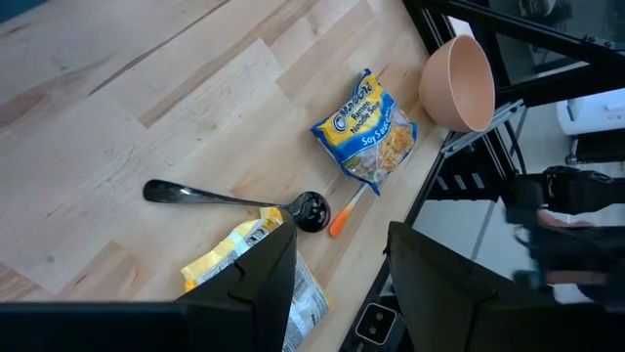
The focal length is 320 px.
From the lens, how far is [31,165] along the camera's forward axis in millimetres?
216

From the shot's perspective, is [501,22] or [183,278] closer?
[183,278]

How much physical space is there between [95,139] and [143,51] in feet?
0.28

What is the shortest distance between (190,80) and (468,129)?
1.282 ft

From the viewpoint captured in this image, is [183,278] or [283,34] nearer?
[183,278]

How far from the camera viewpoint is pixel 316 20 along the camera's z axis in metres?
0.39

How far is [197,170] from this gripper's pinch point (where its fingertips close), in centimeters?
21.4

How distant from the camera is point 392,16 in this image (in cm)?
48.6

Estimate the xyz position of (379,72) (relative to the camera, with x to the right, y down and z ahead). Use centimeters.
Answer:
(9.3, -15.3, 45.7)

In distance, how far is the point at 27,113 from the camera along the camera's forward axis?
0.22 meters

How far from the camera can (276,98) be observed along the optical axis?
0.34 metres

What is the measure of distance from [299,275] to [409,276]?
0.757 feet

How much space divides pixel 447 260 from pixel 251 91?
29.0 centimetres

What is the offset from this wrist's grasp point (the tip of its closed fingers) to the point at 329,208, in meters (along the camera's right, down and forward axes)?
(0.007, 0.016, 0.268)

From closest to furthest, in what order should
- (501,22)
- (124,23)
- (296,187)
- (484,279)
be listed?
(484,279) < (124,23) < (296,187) < (501,22)

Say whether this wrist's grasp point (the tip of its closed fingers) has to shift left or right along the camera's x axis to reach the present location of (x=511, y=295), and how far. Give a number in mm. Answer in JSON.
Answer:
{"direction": "right", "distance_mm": 27}

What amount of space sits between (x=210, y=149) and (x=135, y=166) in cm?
6.5

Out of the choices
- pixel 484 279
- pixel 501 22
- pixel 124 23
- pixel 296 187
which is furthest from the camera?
pixel 501 22

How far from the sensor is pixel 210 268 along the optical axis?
27.5 cm

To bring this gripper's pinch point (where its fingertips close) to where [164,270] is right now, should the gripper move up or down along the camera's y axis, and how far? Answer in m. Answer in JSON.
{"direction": "down", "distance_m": 0.057}

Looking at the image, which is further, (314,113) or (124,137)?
(314,113)

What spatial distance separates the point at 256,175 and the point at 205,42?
0.14m

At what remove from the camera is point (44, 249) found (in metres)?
0.22

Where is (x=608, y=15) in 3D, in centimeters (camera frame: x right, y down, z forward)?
(129.9, -72.4, 139.1)

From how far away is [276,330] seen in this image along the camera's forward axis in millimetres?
78

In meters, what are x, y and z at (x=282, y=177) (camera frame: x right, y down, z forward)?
(-0.035, -0.002, 0.343)

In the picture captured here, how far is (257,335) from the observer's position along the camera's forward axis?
0.06 meters
